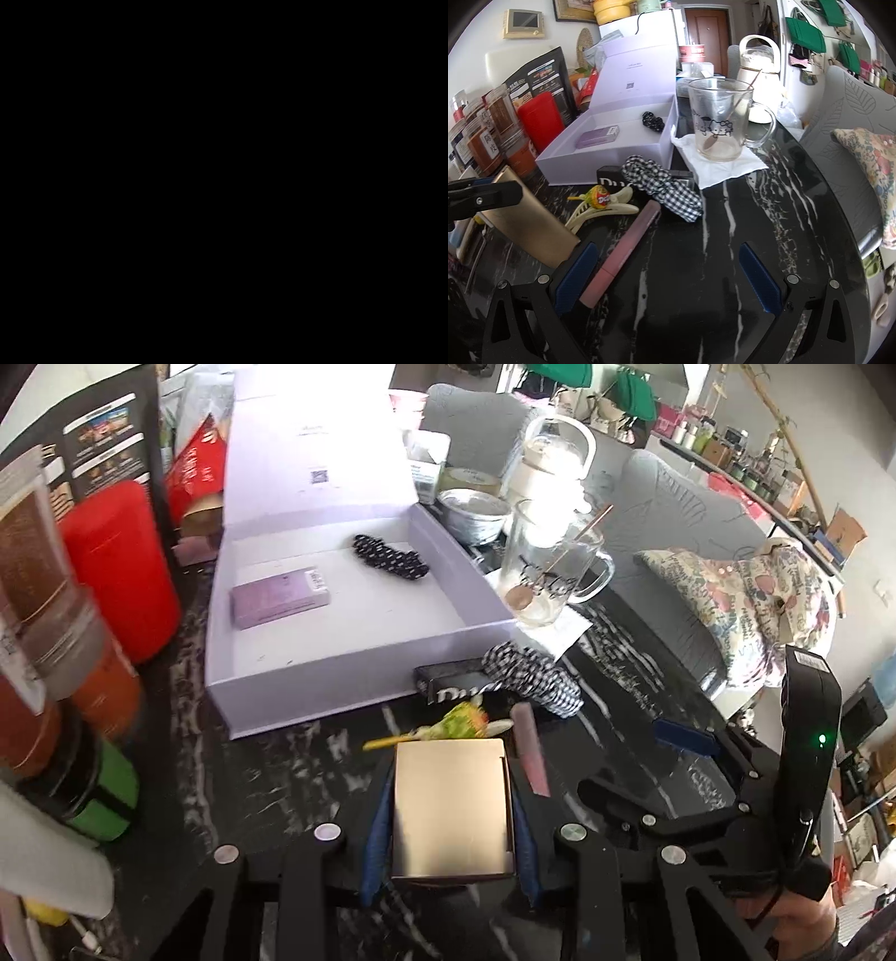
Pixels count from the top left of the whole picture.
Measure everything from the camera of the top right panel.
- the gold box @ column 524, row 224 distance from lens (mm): 105
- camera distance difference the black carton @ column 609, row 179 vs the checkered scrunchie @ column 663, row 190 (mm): 32
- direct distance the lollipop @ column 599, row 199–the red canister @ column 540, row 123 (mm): 297
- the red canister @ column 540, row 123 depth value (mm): 291
